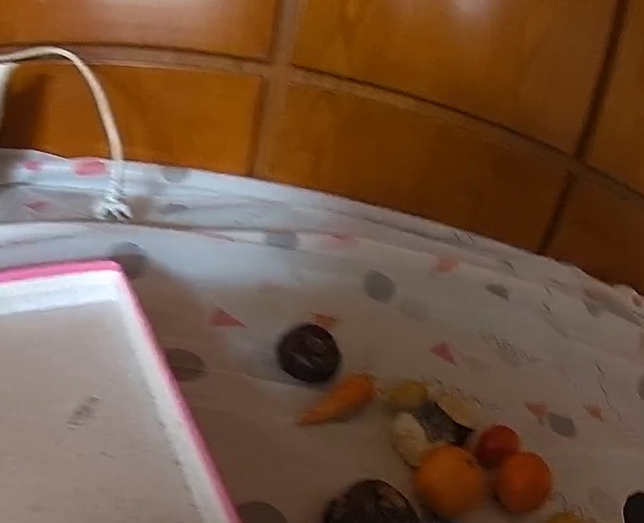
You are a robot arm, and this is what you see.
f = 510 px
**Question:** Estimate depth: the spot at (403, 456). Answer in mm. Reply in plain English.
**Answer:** The spot at (403, 456) has a depth from the camera of 287 mm.

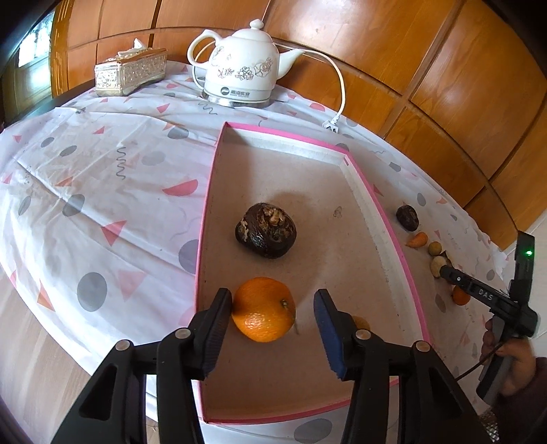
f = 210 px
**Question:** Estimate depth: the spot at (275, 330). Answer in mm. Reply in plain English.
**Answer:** The spot at (275, 330) has a depth from the camera of 113 mm.

